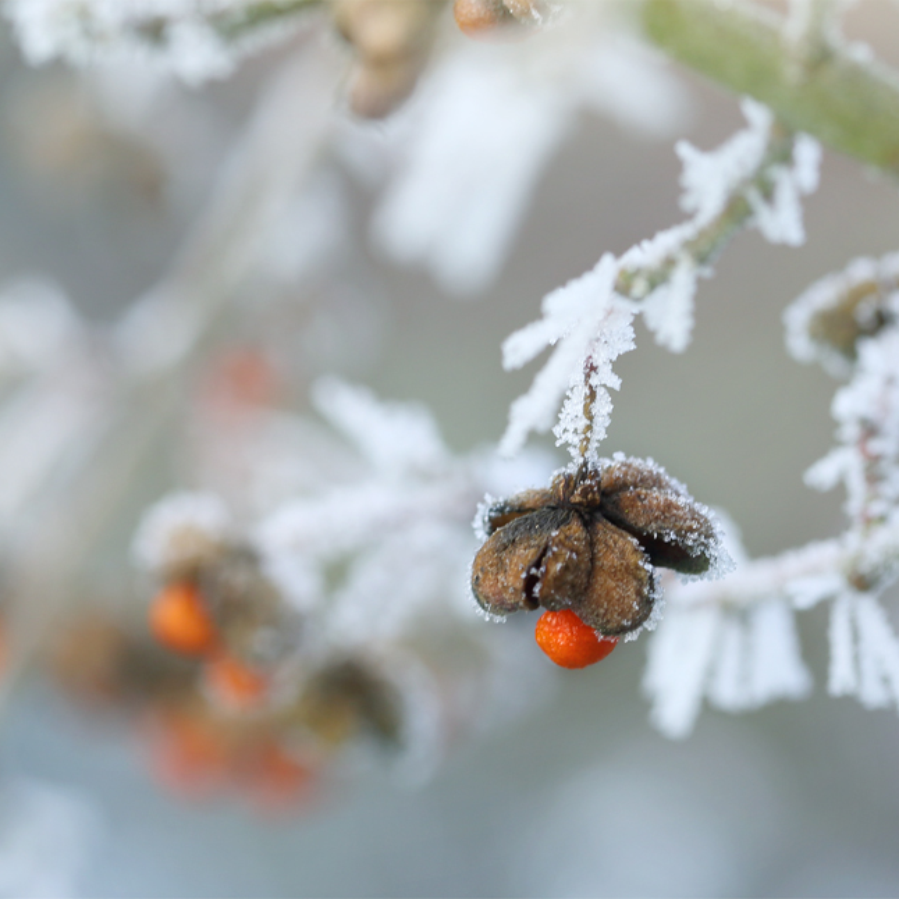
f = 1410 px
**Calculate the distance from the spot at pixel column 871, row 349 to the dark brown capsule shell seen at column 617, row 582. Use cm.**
2.7

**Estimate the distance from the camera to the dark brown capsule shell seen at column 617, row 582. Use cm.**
8.1

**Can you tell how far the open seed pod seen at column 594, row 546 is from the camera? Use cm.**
8.2

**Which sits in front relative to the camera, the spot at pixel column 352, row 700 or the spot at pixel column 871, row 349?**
spot at pixel column 871, row 349

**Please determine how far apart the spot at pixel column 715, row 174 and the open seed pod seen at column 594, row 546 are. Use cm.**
2.4

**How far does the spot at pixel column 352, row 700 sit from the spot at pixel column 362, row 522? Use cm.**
2.0

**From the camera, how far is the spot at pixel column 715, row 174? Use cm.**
8.4

